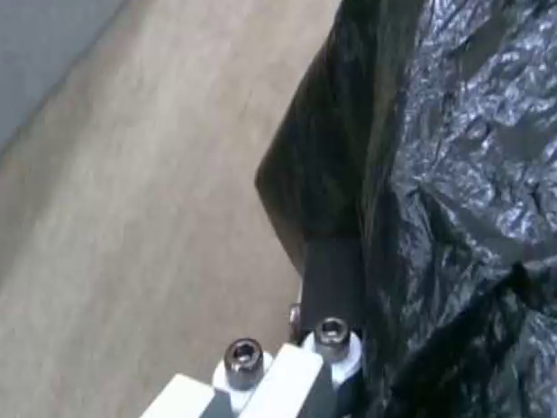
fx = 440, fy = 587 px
the spot at pixel (101, 149) camera distance:
496 millimeters
the spot at pixel (129, 315) camera distance:
431 millimeters
the spot at pixel (175, 131) camera distance:
508 millimeters
the spot at pixel (28, 41) camera distance:
455 millimeters
the spot at pixel (209, 170) camera distance:
491 millimeters
the spot at pixel (262, 113) camera distance:
522 millimeters
Euclidean the spot at pixel (129, 315)–the spot at pixel (209, 170):
138 millimeters
